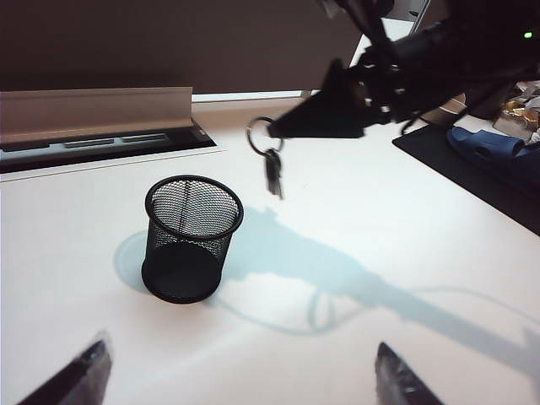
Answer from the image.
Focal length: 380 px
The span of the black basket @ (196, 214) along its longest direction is 12.8 centimetres.
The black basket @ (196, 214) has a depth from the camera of 40.8 centimetres.
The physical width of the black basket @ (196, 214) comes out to 7.5 centimetres.
